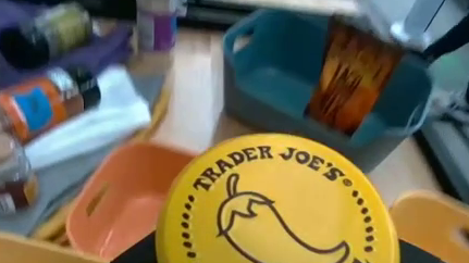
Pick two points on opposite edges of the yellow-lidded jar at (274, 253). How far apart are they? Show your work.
Real span ≈ 4.7 cm
Endpoints: (156, 253), (399, 253)
Span in the image = 399 − 156 = 243 px
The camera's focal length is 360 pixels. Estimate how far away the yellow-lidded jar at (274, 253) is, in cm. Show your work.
Depth = focal length × real span ÷ span in the image = 360 × 4.7 ÷ 243 = 7.0 cm
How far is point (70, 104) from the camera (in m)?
0.324
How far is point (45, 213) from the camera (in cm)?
27.0
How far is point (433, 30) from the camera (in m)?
2.799
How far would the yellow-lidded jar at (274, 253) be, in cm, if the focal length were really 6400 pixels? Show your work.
Depth = focal length × real span ÷ span in the image = 6400 × 4.7 ÷ 243 = 123.8 cm
